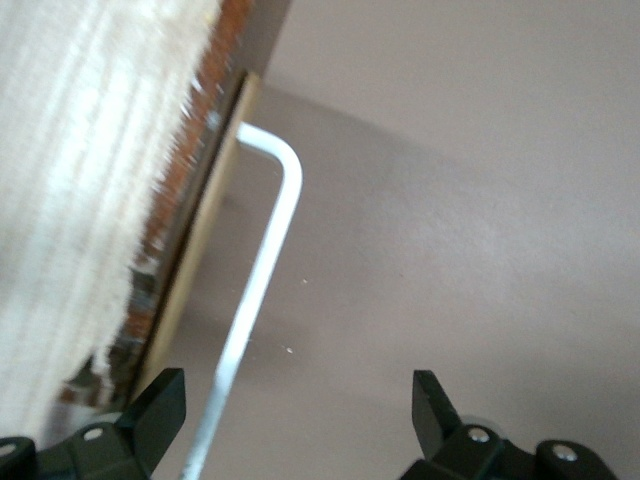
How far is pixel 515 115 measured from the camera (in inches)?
12.21

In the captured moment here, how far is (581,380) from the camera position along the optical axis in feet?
1.036

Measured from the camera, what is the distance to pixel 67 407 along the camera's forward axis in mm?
129

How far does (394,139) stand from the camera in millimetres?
305

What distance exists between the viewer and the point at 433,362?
1.014 feet

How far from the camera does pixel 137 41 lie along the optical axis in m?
0.128

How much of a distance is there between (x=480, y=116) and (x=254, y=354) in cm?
26.0

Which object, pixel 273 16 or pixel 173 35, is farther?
pixel 273 16

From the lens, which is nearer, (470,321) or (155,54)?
(155,54)

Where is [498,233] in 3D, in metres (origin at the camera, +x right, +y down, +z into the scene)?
(0.141, -0.009, 0.311)

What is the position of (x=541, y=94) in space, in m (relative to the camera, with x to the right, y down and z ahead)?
(0.177, -0.121, 0.311)

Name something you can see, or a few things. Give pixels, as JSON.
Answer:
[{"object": "handle", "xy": [262, 281]}]

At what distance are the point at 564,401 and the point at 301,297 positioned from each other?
0.764 ft

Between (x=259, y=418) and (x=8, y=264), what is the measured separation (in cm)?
22.1

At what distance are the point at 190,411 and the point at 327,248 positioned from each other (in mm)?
165

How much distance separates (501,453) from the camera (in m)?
0.099

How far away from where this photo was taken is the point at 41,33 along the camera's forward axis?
0.131 metres

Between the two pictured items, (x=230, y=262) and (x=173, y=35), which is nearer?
(x=173, y=35)
